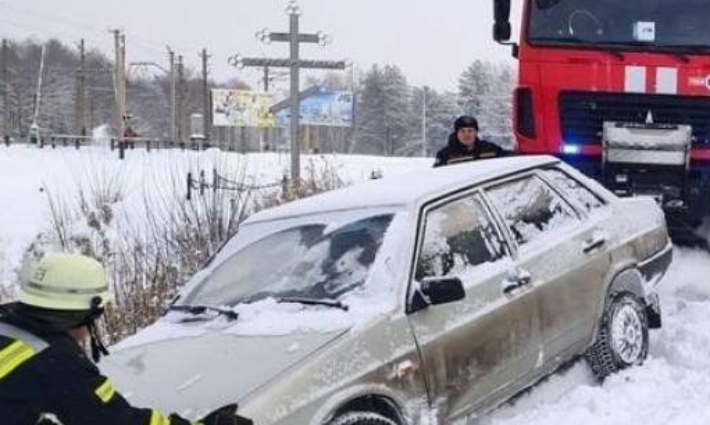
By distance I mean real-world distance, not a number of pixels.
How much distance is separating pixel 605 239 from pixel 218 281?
8.24ft

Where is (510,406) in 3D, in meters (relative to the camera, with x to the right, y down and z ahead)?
(0.89, 1.11, 5.49)

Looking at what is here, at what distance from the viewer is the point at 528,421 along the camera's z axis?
508 centimetres

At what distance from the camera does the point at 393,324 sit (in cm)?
463

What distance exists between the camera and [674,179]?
30.6 ft

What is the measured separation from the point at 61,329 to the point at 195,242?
366 inches

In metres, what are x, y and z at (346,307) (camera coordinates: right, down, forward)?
(-0.04, 0.46, 4.69)

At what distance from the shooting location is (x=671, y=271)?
925 cm

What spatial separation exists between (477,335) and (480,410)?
1.27ft

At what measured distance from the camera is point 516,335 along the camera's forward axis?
5.25 m

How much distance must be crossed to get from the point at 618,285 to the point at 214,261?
2608 millimetres

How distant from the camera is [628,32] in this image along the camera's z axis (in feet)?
30.8

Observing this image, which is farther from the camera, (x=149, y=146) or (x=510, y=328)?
(x=149, y=146)

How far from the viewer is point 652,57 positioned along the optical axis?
9313 mm

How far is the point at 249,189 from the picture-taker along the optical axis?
1339 centimetres

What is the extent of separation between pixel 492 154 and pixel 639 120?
159 cm

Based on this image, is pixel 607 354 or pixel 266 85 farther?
pixel 266 85

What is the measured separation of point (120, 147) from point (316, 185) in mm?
34134

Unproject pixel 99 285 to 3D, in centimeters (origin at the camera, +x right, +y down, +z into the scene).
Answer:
(-95, 27, 362)

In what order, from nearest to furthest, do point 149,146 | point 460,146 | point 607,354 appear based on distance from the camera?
1. point 607,354
2. point 460,146
3. point 149,146

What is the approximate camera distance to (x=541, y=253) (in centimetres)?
569

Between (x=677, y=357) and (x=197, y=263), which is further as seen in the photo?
(x=197, y=263)

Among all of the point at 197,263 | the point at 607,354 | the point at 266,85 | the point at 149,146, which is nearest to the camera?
the point at 607,354
